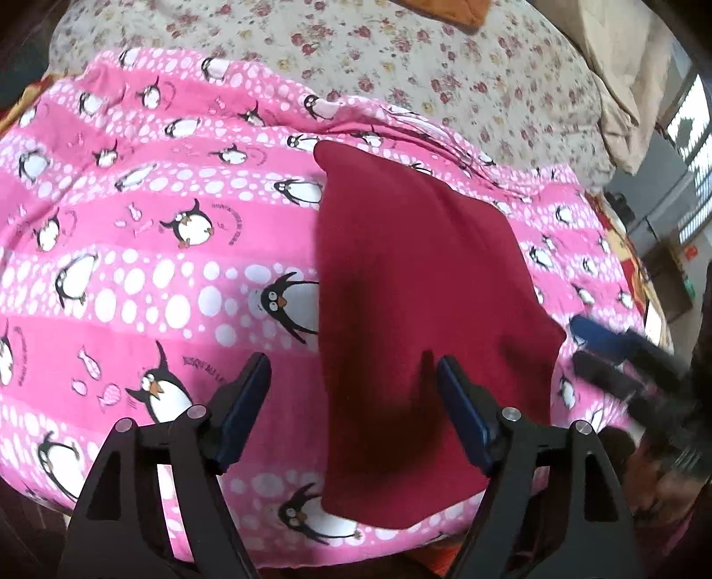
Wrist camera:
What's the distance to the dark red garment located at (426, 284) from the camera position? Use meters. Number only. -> 0.160
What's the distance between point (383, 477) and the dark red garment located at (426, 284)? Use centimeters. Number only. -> 11.0
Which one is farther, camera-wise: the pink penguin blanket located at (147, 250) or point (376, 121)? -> point (376, 121)
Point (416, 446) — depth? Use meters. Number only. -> 0.115
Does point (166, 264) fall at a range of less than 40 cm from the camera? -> Yep
